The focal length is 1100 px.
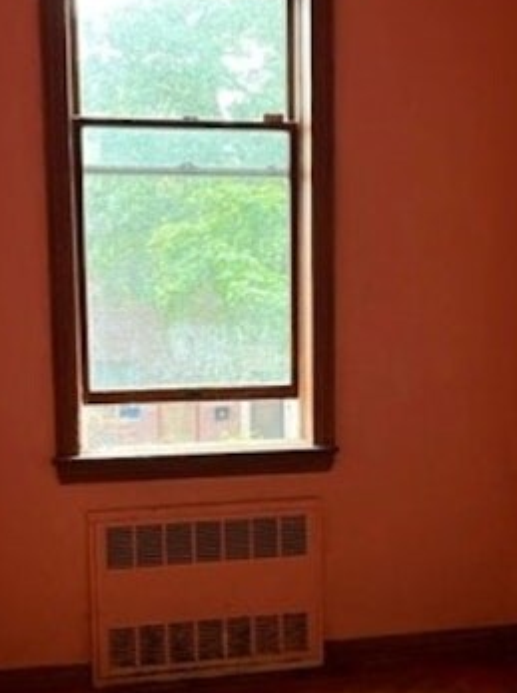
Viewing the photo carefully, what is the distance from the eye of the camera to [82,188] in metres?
3.64

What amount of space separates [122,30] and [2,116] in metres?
0.48

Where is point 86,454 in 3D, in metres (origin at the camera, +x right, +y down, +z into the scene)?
(-0.56, 0.36, 3.68)

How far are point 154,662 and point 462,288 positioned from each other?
5.48 ft

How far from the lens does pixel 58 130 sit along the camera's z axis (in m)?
3.57

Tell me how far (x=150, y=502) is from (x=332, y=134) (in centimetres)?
137

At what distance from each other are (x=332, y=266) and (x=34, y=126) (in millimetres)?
1056

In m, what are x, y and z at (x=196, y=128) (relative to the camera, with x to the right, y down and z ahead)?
(-0.20, -0.72, 3.68)

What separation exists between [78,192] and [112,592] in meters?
1.32

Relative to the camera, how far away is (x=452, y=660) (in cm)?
387

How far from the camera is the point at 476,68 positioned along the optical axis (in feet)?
12.4

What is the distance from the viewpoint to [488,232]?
12.6 feet

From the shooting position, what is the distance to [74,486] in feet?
12.0

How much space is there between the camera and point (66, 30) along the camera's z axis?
355 cm

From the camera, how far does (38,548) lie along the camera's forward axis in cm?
366

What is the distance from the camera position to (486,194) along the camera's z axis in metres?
3.82

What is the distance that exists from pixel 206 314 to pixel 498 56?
1.35 meters

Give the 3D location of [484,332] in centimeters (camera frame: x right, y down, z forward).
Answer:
(81, -5, 388)
